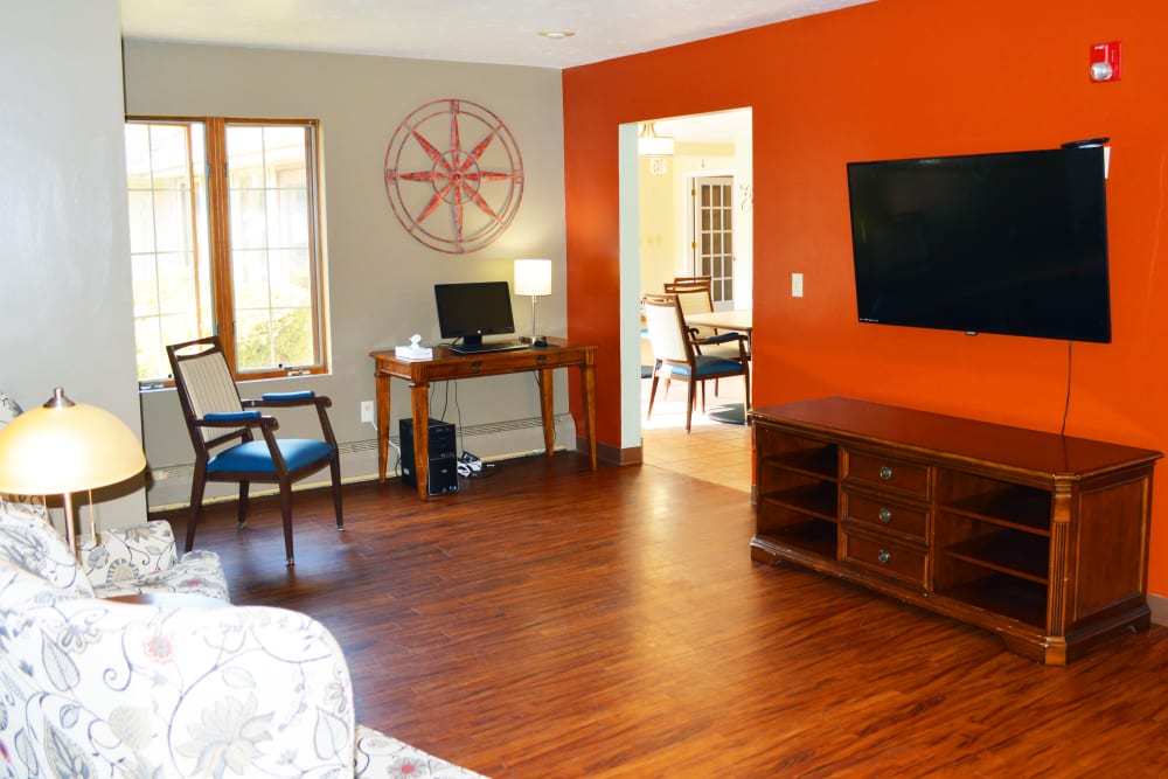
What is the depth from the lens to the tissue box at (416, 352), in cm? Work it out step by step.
Edges: (394, 353), (433, 353)
Real size parallel to the image plane ≈ 21.3 cm
Apparent size = 433 − 394 = 39 px
Focal length ≈ 1110 px
Distance from the camera = focal length × real size ÷ apparent size = 1110 × 21.3 ÷ 39 = 606.2 cm
